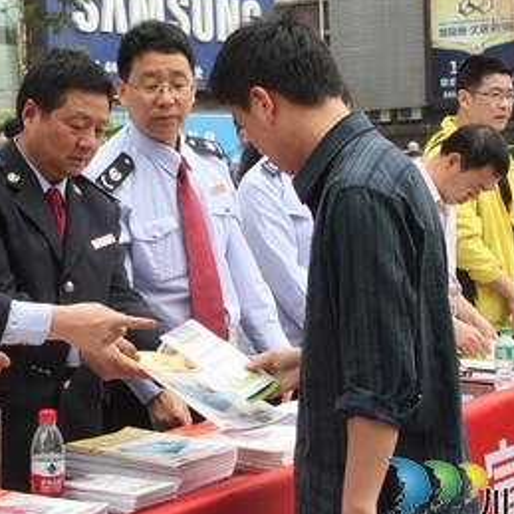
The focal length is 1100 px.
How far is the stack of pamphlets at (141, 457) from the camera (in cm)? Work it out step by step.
Endpoints: (66, 450), (235, 468)
Physical size: about 32.8 cm
Size in pixels = sqrt((235 - 66)^2 + (468 - 450)^2) = 170 px
Distance = focal length * physical size / size in pixels = 1100 * 32.8 / 170 = 212.2 cm
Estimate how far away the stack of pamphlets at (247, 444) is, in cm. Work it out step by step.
Endpoints: (176, 433), (294, 435)
Physical size: about 24.5 cm
Size in pixels = sqrt((294 - 176)^2 + (435 - 433)^2) = 118 px
Distance = focal length * physical size / size in pixels = 1100 * 24.5 / 118 = 228.4 cm
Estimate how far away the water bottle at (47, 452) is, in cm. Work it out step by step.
Endpoints: (48, 408), (47, 496)
Physical size: about 15.9 cm
Size in pixels = sqrt((48 - 47)^2 + (496 - 408)^2) = 88 px
Distance = focal length * physical size / size in pixels = 1100 * 15.9 / 88 = 198.8 cm
